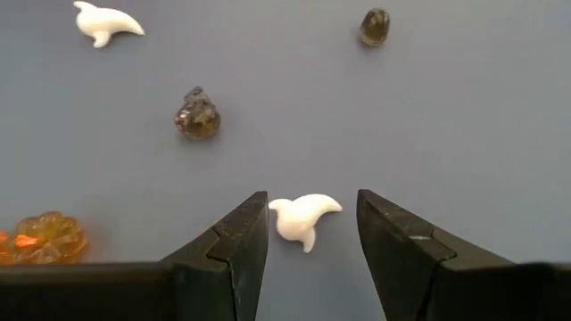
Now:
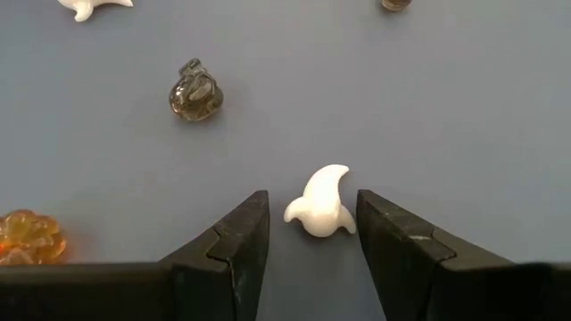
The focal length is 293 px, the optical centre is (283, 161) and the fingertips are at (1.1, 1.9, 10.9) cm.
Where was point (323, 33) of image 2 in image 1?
[310, 64]
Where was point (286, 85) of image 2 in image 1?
[276, 110]
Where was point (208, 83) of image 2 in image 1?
[209, 109]
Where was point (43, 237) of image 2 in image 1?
[68, 235]
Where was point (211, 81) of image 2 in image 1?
[211, 107]
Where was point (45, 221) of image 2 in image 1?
[70, 221]
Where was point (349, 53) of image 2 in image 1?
[332, 83]
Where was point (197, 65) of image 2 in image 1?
[200, 92]
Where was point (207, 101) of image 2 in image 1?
[208, 123]
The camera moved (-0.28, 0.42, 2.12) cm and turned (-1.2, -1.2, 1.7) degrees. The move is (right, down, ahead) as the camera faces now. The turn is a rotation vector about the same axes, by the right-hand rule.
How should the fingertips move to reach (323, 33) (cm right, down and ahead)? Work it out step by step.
In image 1: (310, 64)
Lens distortion: small
Corrected for the turn = (310, 64) rotated by (1.2, 1.2, -1.7) degrees = (313, 56)
Parallax in y = 56 − 33 = 23 px
Pixels from centre = 56 − 161 = -105 px
Depth = (focal length × move down − pixels from centre × move ahead) / parallax = (293 × 0.42 − (-105) × 2.12) / 23 = (123.06 − (-222.6)) / 23 = 345.66 / 23 = 15.0 cm
Right of the camera = (x − centre x) × depth / focal length = (323 − 283) × 15.0 / 293 = 2.0 cm
Down from the camera = (y − centre y) × depth / focal length = (33 − 161) × 15.0 / 293 = -6.6 cm
From the fingertips = (right, down, depth) − fingertips = (2.0, -6.6, 15.0) − (1.1, 1.9, 10.9) = (0.9, -8.5, 4.1) cm
Is that point where the fingertips would close? no
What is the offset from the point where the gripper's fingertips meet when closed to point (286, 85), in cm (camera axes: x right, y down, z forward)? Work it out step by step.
In image 1: (276, 110)
Lens distortion: small
Corrected for the turn = (276, 110) rotated by (1.2, 1.2, -1.7) degrees = (281, 104)
Parallax in y = 104 − 85 = 19 px
Pixels from centre = 104 − 161 = -57 px
Depth = (focal length × move down − pixels from centre × move ahead) / parallax = (293 × 0.42 − (-57) × 2.12) / 19 = (123.06 − (-120.84)) / 19 = 243.9 / 19 = 12.8 cm
Right of the camera = (x − centre x) × depth / focal length = (286 − 283) × 12.8 / 293 = 0.1 cm
Down from the camera = (y − centre y) × depth / focal length = (85 − 161) × 12.8 / 293 = -3.3 cm
From the fingertips = (right, down, depth) − fingertips = (0.1, -3.3, 12.8) − (1.1, 1.9, 10.9) = (-1.0, -5.2, 1.9) cm
Is that point where the fingertips would close? no
